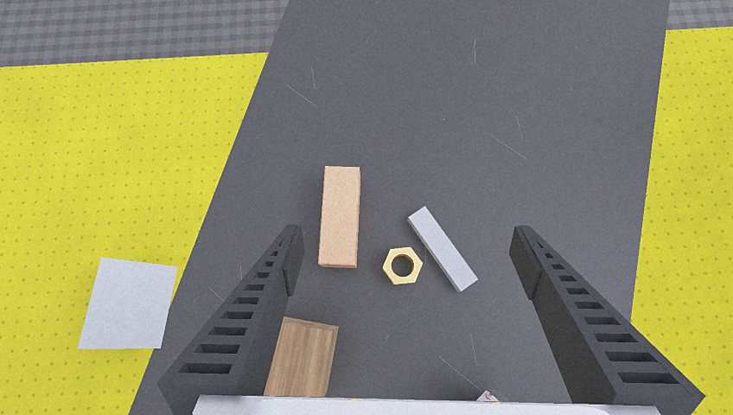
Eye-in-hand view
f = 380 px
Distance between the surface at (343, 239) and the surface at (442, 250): 7.5cm
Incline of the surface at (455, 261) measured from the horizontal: 0 degrees
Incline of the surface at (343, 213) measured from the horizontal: 0 degrees
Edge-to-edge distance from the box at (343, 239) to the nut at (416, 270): 2.0cm
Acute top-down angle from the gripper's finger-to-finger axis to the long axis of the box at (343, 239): 88 degrees
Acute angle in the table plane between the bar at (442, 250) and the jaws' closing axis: 56 degrees
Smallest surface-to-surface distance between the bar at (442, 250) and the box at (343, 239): 3.8cm
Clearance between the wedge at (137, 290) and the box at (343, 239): 11.3cm
